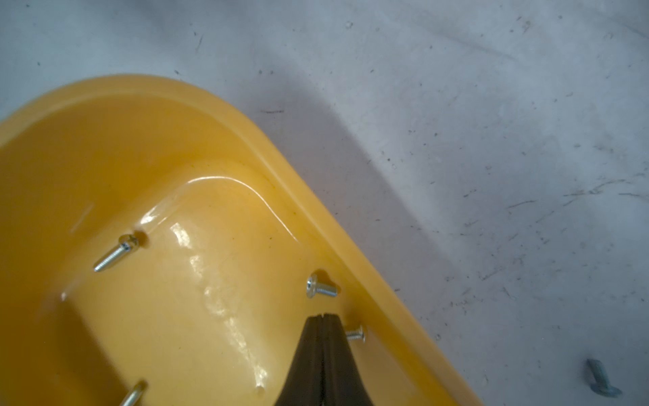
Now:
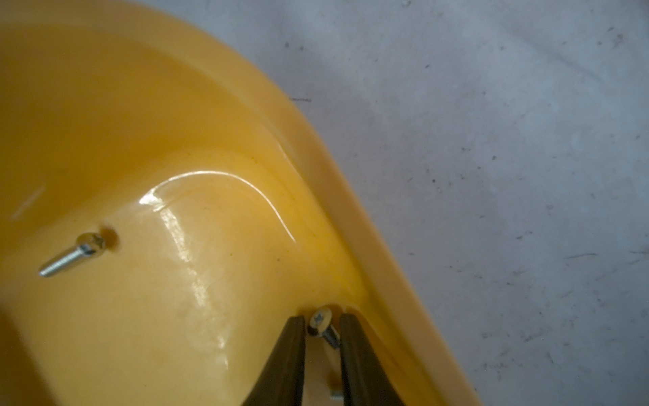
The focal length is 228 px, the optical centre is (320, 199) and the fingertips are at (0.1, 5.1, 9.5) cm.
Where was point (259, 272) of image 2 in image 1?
[259, 249]
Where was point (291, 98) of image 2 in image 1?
[262, 114]
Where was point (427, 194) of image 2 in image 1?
[385, 171]
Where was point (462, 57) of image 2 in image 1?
[399, 59]
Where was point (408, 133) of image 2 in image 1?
[363, 125]
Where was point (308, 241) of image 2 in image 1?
[291, 220]
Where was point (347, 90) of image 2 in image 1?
[311, 99]
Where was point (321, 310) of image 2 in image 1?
[311, 276]
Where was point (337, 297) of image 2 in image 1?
[321, 263]
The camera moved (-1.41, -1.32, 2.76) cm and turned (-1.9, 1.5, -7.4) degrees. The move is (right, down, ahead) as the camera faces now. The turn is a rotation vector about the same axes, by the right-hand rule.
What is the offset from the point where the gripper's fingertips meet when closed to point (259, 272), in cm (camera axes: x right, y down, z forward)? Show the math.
In image 1: (259, 249)
Lens distortion: small
With the camera's turn undone = (259, 249) rotated by (1.9, -1.5, 7.4) degrees = (247, 233)
Parallax in y = 233 - 272 = -39 px
Pixels from centre = 233 - 199 = 34 px
Depth = (focal length × move down - pixels from centre × move ahead) / parallax = (228 × (-1.32) - 34 × 2.76) / (-39) = (-300.96 - 93.84) / (-39) = -394.8 / (-39) = 10.1 cm
Right of the camera ≈ -2.7 cm
Down from the camera ≈ 3.0 cm
From the fingertips = (right, down, depth) - fingertips = (-2.7, 3.0, 10.1) - (0.1, 5.1, 9.5) = (-2.8, -2.1, 0.6) cm
Would the fingertips close on that exact spot? maybe
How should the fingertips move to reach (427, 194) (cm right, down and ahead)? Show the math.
In image 1: (385, 171)
Lens distortion: small
With the camera's turn undone = (385, 171) rotated by (1.9, -1.5, 7.4) degrees = (382, 172)
Parallax in x = 382 - 427 = -45 px
Pixels from centre = 382 - 320 = 62 px
Depth = (focal length × move right - pixels from centre × move ahead) / parallax = (228 × (-1.41) - 62 × 2.76) / (-45) = (-321.48 - 171.12) / (-45) = -492.6 / (-45) = 10.9 cm
Right of the camera = (x - centre x) × depth / focal length = (427 - 320) × 10.9 / 228 = 5.1 cm
Down from the camera = (y - centre y) × depth / focal length = (194 - 199) × 10.9 / 228 = -0.2 cm
From the fingertips = (right, down, depth) - fingertips = (5.1, -0.2, 10.9) - (0.1, 5.1, 9.5) = (5.0, -5.3, 1.4) cm
Would the fingertips close on that exact spot? no
